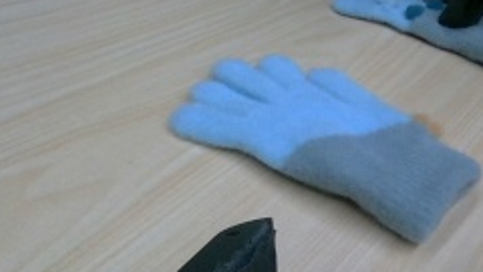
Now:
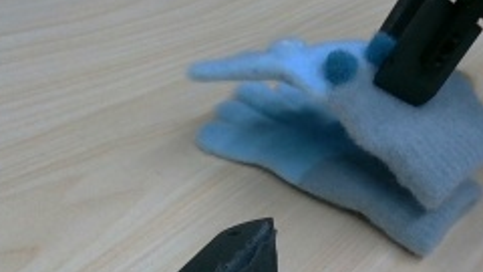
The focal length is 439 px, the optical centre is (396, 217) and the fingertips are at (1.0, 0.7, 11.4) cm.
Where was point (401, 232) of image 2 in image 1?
[394, 218]
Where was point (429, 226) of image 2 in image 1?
[424, 211]
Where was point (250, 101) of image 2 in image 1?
[229, 81]
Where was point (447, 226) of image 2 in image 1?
[444, 210]
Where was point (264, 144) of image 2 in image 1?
[244, 126]
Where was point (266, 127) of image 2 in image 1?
[246, 109]
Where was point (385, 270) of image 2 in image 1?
[377, 260]
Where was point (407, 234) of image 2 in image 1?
[401, 220]
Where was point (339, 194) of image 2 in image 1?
[325, 179]
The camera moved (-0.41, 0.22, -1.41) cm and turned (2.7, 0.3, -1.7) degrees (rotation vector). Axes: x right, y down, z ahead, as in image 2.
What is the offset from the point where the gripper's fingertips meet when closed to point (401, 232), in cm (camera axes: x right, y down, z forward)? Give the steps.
Same point in image 1: (394, 218)
Lens distortion: small
With the camera's turn undone = (394, 218) rotated by (-2.7, -0.3, 1.7) degrees = (391, 239)
Parallax in x = 391 - 401 = -10 px
Pixels from centre = 391 - 396 = -5 px
Depth = (focal length * move right - pixels from centre * move ahead) / parallax = (439 * (-0.41) - (-5) * (-1.41)) / (-10) = (-179.99 - 7.05) / (-10) = -187.04 / (-10) = 18.7 cm
Right of the camera = (x - centre x) * depth / focal length = (401 - 396) * 18.7 / 439 = 0.2 cm
Down from the camera = (y - centre y) * depth / focal length = (232 - 217) * 18.7 / 439 = 0.6 cm
From the fingertips = (right, down, depth) - fingertips = (0.2, 0.6, 18.7) - (1.0, 0.7, 11.4) = (-0.8, -0.1, 7.3) cm
Would the fingertips close on that exact spot? no
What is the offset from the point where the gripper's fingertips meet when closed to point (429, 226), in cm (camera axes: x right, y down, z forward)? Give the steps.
Same point in image 1: (424, 211)
Lens distortion: small
With the camera's turn undone = (424, 211) rotated by (-2.7, -0.3, 1.7) degrees = (422, 232)
Parallax in x = 422 - 429 = -7 px, too small to triangulate
Depth by eye ~ 18.5 cm
Right of the camera = (x - centre x) * depth / focal length = (429 - 396) * 18.5 / 439 = 1.4 cm
Down from the camera = (y - centre y) * depth / focal length = (226 - 217) * 18.5 / 439 = 0.4 cm
From the fingertips = (right, down, depth) - fingertips = (1.4, 0.4, 18.5) - (1.0, 0.7, 11.4) = (0.4, -0.3, 7.1) cm
Would the fingertips close on that exact spot? no
